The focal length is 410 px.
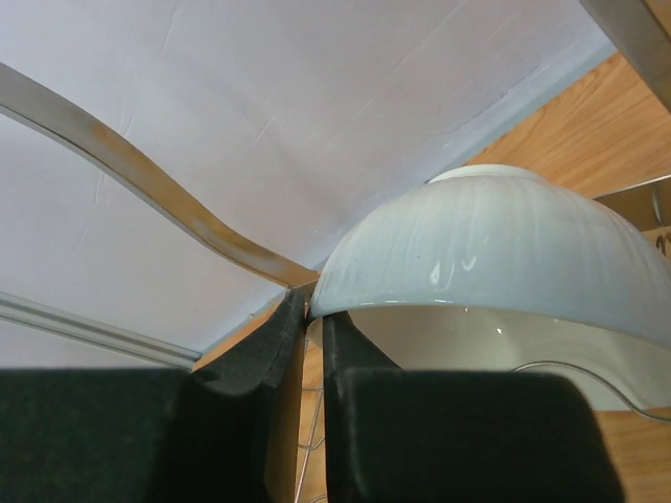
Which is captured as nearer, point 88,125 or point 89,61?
point 88,125

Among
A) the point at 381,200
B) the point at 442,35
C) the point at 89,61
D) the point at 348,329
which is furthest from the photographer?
the point at 381,200

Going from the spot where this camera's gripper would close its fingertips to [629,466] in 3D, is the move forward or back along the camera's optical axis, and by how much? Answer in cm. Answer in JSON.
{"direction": "forward", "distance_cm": 2.0}

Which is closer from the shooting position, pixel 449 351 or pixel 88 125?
pixel 449 351

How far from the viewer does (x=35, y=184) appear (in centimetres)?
42.4

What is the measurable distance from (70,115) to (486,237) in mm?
210

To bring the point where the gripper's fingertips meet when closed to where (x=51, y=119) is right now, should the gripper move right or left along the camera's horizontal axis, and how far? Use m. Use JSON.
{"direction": "left", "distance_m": 0.130}

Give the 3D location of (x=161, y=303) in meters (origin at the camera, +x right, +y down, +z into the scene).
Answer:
(-0.257, 0.083, 0.613)

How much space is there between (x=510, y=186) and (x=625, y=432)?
0.142 meters

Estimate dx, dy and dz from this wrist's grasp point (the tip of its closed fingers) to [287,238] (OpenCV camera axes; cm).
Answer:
(-4.6, -3.2, 33.0)

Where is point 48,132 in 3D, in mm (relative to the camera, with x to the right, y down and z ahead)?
(-139, -57, 198)

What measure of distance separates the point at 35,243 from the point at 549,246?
23.19 inches

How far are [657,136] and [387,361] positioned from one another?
0.225 metres

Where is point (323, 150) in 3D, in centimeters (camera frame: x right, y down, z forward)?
(-0.8, -9.1, 37.7)

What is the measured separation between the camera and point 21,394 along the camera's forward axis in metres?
0.033

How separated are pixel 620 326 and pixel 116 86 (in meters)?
0.374

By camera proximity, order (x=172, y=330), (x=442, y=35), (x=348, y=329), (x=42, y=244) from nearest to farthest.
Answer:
(x=348, y=329) → (x=442, y=35) → (x=42, y=244) → (x=172, y=330)

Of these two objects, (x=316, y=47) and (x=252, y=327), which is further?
(x=252, y=327)

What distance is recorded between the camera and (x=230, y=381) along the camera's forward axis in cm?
7.1

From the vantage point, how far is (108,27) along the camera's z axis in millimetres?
296

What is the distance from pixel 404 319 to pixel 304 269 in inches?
6.22

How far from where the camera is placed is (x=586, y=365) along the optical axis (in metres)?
0.165

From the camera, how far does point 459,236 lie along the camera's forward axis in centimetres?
9.8

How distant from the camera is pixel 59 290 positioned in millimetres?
593

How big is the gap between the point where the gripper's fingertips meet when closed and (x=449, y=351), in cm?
7.5

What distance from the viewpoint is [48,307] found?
634 mm

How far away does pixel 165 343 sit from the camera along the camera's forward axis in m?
0.719
